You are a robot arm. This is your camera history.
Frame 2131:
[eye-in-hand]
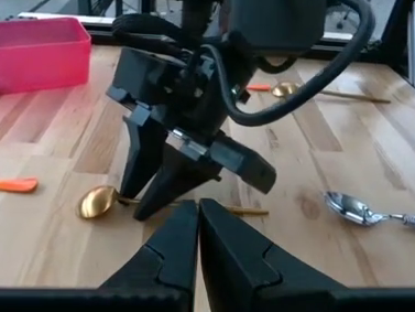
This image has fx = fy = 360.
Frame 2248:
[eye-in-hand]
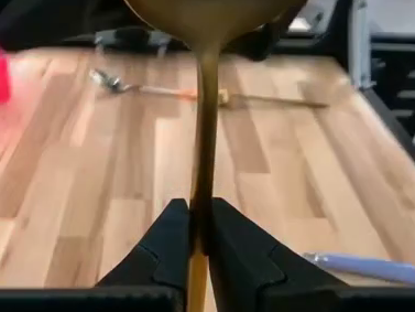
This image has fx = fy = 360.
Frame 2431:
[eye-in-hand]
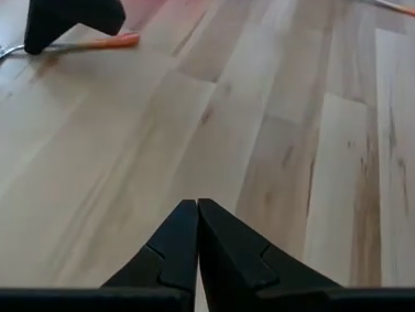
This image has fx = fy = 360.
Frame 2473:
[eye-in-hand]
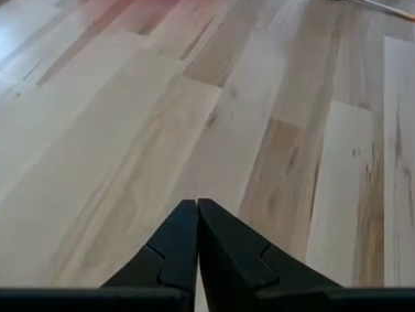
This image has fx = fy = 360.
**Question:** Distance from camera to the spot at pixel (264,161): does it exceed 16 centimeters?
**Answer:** Yes

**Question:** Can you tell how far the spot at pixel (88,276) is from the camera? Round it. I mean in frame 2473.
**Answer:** The spot at pixel (88,276) sits about 18 centimeters away.

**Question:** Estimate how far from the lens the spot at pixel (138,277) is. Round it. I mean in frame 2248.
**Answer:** Approximately 6 centimeters.

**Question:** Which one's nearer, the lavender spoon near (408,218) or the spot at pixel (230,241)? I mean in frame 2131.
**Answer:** The closer one is the spot at pixel (230,241).

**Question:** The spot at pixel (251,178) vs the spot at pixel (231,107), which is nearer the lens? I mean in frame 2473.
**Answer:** That's the spot at pixel (251,178).

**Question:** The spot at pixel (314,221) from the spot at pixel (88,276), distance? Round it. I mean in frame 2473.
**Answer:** ~14 centimeters

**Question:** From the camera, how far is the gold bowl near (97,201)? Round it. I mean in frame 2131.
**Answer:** It's 32 centimeters away.

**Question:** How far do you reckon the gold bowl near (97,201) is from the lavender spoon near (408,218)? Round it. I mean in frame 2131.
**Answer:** Estimated: 28 centimeters.

